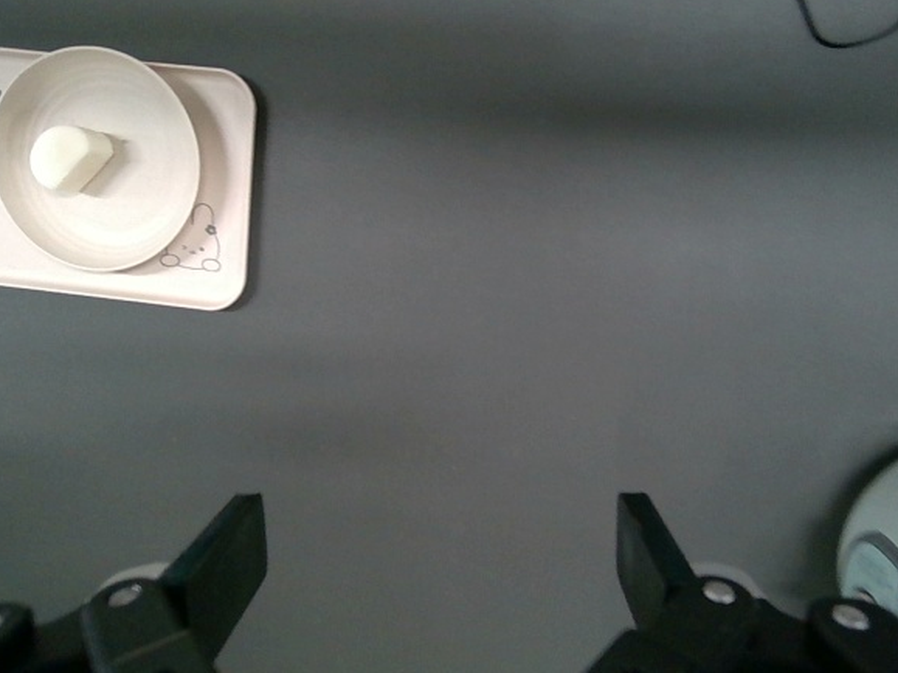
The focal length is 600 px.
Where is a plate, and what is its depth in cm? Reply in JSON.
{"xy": [126, 216], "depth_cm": 57.2}
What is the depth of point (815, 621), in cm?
9.7
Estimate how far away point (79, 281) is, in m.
0.584
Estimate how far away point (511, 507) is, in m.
0.586
